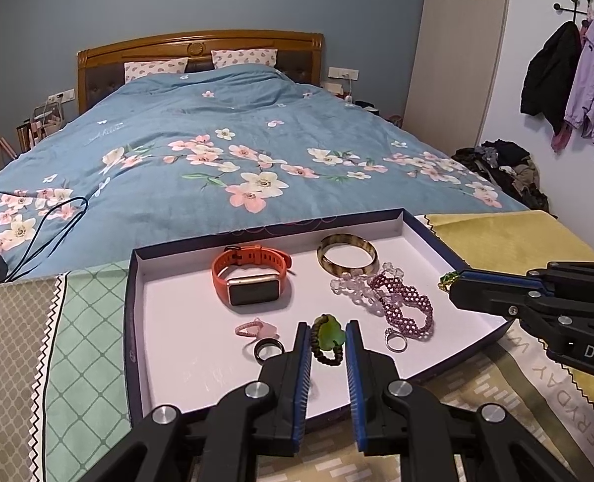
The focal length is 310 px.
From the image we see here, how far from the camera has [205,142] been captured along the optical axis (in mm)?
731

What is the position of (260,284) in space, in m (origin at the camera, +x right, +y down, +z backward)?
(-0.029, 0.033, -0.236)

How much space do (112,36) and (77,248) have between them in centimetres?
207.2

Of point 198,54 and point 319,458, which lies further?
point 198,54

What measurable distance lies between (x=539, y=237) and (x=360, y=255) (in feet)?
1.078

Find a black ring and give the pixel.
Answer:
(265,344)

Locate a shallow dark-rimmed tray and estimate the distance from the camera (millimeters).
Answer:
(185,330), 219 millimeters

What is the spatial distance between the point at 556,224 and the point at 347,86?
85.34 inches

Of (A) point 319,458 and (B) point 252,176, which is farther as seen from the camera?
(B) point 252,176

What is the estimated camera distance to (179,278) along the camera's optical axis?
0.264m

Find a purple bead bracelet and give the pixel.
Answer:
(405,307)

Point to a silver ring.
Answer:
[395,342]

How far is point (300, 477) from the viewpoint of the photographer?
136 mm

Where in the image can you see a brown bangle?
(347, 256)

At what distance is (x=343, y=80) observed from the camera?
2.179 metres

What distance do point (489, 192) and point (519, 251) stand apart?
18.37 inches

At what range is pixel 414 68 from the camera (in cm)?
219.1

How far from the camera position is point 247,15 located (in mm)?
1702

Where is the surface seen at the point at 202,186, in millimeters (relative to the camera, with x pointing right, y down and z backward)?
(-166, -96, -512)

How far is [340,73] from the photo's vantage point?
2.126m

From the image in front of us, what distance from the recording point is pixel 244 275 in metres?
0.274

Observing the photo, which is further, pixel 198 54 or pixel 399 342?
pixel 198 54

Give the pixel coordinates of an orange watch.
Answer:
(252, 277)
